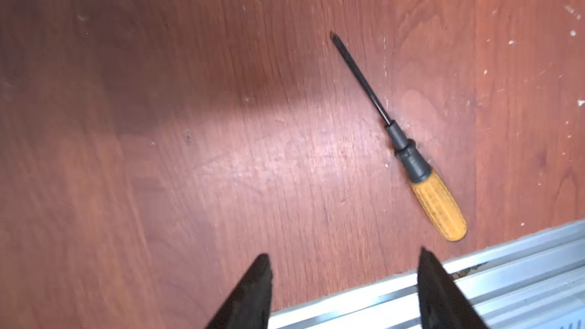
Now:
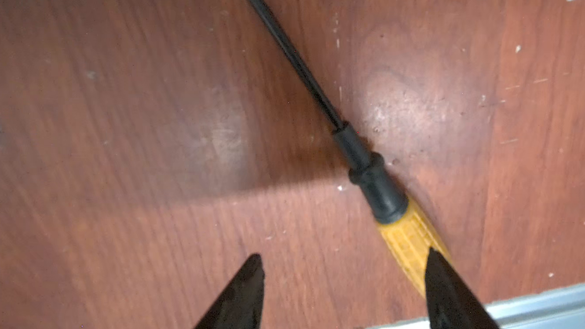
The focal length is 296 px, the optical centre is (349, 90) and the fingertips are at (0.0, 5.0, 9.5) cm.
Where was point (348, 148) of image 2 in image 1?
[393, 137]
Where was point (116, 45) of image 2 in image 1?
[264, 81]
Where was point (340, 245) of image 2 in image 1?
[386, 207]
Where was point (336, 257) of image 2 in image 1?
[384, 217]
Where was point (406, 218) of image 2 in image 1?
[431, 178]
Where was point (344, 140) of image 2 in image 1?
[390, 132]
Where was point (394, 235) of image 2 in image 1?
[425, 189]
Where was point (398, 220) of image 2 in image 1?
[426, 180]
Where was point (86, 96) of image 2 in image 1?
[243, 112]
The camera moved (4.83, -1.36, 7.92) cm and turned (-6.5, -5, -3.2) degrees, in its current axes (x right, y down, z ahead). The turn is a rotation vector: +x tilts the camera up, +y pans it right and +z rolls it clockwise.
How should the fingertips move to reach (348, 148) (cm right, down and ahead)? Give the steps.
Match in image 1: (393, 137)
Lens distortion: small
Without the rotation = (393, 137) rotated by (6.5, 5, 3.2) degrees = (417, 107)
Parallax in x = 417 - 348 = 69 px
Pixels from centre = 417 - 349 = 68 px
Depth = (focal length * move right - pixels from centre * move ahead) / parallax = (296 * 4.83 - 68 * 7.92) / 69 = (1429.68 - 538.56) / 69 = 891.12 / 69 = 12.9 cm
Right of the camera = (x - centre x) * depth / focal length = (348 - 349) * 12.9 / 296 = 0.0 cm
Down from the camera = (y - centre y) * depth / focal length = (148 - 90) * 12.9 / 296 = 2.5 cm
Offset = (right, down, depth) - fingertips = (0.0, 2.5, 12.9) - (0.0, 5.0, 9.5) = (0.0, -2.5, 3.4) cm
If I closed now, would that point be between the fingertips? no
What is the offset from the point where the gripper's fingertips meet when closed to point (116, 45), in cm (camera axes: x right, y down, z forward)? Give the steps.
Match in image 1: (264, 81)
Lens distortion: small
Without the rotation = (264, 81) rotated by (6.5, 5, 3.2) degrees = (292, 44)
Parallax in x = 292 - 116 = 176 px
Pixels from centre = 292 - 349 = -57 px
Depth = (focal length * move right - pixels from centre * move ahead) / parallax = (296 * 4.83 - (-57) * 7.92) / 176 = (1429.68 - (-451.44)) / 176 = 1881.12 / 176 = 10.7 cm
Right of the camera = (x - centre x) * depth / focal length = (116 - 349) * 10.7 / 296 = -8.4 cm
Down from the camera = (y - centre y) * depth / focal length = (45 - 90) * 10.7 / 296 = -1.6 cm
Offset = (right, down, depth) - fingertips = (-8.4, -1.6, 10.7) - (0.0, 5.0, 9.5) = (-8.4, -6.6, 1.2) cm
If I closed now, would that point be between the fingertips? no
